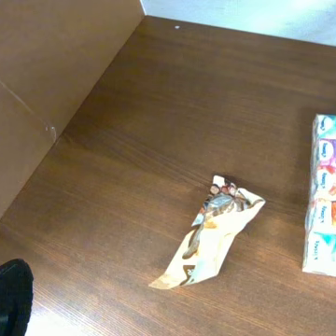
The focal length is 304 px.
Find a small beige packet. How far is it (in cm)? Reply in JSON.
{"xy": [210, 229], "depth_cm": 46.4}
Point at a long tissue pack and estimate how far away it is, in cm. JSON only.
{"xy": [333, 197], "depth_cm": 46.1}
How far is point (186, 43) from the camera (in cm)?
74.8
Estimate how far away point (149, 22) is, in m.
0.81
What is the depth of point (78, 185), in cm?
60.7
